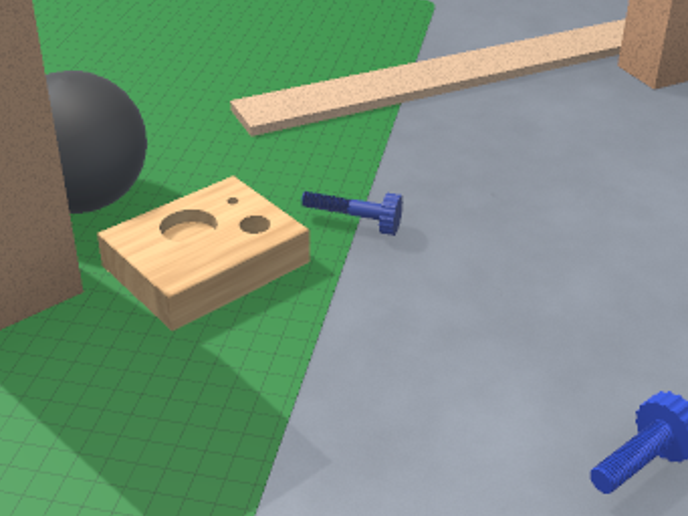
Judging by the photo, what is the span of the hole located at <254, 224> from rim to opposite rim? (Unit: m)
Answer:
About 0.014 meters.
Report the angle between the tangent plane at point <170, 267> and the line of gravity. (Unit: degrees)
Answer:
About 90 degrees.
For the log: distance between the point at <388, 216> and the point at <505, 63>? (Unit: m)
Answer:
About 0.188 meters.
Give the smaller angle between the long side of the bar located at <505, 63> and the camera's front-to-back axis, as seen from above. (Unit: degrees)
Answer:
About 65 degrees.
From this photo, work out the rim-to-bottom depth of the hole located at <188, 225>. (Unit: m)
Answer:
About 0.007 meters.
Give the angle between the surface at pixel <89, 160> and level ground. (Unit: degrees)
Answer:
About 76 degrees.
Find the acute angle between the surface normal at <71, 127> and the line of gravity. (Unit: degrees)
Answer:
About 49 degrees.
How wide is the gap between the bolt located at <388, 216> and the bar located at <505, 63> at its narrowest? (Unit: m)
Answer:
About 0.077 meters.
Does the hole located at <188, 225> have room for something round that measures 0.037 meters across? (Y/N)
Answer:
N.
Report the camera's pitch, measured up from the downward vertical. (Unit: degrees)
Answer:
About 53 degrees.
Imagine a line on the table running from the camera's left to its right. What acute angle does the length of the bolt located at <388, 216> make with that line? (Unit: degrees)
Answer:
About 17 degrees.
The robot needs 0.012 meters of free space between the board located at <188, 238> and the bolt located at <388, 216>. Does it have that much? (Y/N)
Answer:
Y.
